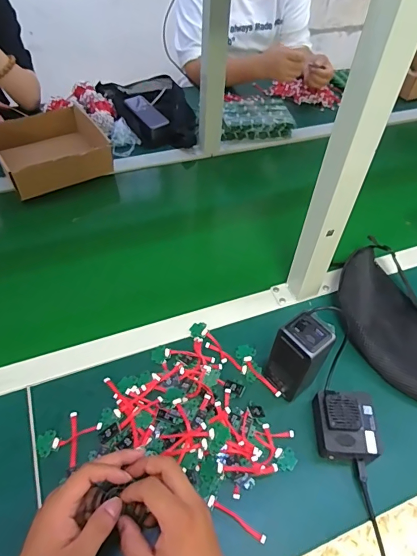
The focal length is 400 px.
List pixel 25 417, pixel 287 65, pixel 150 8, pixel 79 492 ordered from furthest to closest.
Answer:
pixel 150 8 → pixel 287 65 → pixel 25 417 → pixel 79 492

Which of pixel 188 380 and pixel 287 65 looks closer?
pixel 188 380

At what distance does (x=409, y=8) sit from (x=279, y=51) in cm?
73.9

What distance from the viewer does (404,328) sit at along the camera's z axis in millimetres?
614

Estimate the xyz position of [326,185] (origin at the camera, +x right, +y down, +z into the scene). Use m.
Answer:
(0.153, -0.120, 0.506)

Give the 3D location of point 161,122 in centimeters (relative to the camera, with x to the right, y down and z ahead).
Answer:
(-10.8, -36.0, 90.8)

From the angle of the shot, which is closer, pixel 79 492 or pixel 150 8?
pixel 79 492

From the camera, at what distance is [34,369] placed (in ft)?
1.857

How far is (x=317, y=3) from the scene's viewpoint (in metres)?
1.187

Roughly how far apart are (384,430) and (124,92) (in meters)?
0.945

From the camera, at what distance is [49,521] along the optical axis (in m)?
0.386

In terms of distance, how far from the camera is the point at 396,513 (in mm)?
851

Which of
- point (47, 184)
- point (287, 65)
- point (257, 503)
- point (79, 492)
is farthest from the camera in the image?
point (287, 65)

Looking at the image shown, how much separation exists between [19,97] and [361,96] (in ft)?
2.862

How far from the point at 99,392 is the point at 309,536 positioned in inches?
12.08

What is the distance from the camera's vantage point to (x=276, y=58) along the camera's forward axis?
1.004m

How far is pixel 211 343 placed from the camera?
0.599m

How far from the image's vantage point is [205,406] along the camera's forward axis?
0.533 metres

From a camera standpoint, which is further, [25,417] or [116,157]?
[116,157]

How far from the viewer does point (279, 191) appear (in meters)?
1.145

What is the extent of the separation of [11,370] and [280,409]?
0.373 m

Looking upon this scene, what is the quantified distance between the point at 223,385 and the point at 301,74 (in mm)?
861

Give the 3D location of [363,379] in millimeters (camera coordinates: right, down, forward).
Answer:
(226, 145, 582)
